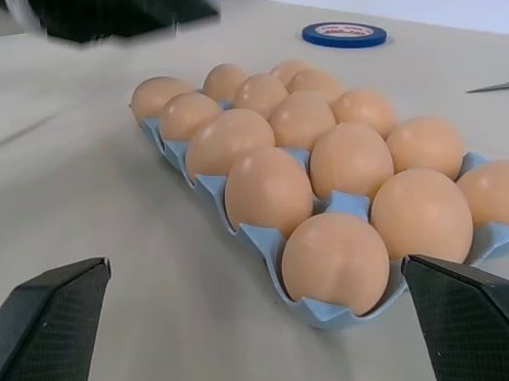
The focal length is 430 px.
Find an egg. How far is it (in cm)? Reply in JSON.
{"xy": [335, 263], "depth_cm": 15.3}
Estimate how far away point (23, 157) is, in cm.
32.1
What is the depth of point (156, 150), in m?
0.327
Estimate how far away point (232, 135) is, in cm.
22.9
